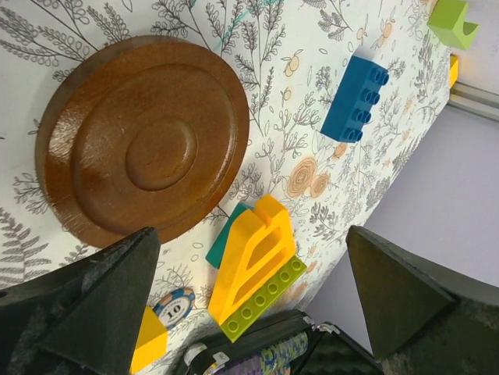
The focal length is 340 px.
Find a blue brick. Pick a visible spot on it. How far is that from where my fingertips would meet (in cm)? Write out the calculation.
Where the fingertips would meet: pixel (252, 233), depth ≈ 14.9 cm
Blue brick: pixel (355, 98), depth ≈ 25.8 cm
Ahead = object depth - fingertip depth = 25.8 - 14.9 = 10.9 cm
Right of the fingertips ≈ 7.8 cm
Down from the fingertips ≈ -9.0 cm
Distance = √(ahead² + right² + down²) = √(10.9² + 7.8² + (-9.0)²) = 16.1 cm
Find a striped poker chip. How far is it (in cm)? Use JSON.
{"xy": [174, 306], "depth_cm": 24.9}
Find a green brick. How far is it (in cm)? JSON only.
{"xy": [452, 21], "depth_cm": 30.9}
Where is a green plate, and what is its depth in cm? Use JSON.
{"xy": [264, 300], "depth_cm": 29.8}
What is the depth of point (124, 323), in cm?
11.0
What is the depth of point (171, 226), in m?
0.20
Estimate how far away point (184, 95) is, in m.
0.16
